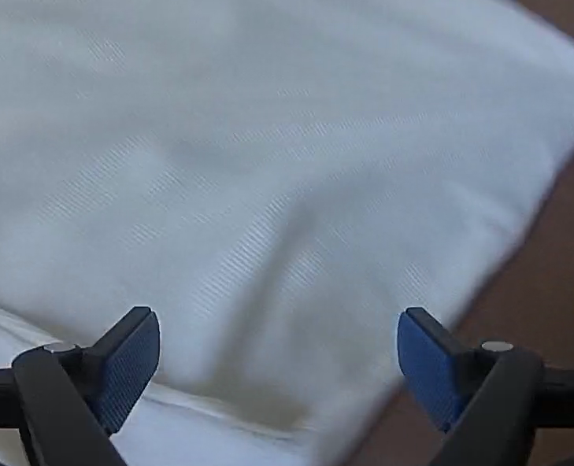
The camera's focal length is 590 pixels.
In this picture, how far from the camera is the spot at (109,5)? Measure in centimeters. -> 28.2 cm
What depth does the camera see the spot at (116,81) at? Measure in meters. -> 0.253 m
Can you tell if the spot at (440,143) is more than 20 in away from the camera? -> No
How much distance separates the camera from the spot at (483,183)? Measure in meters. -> 0.283 m
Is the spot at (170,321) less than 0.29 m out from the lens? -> Yes
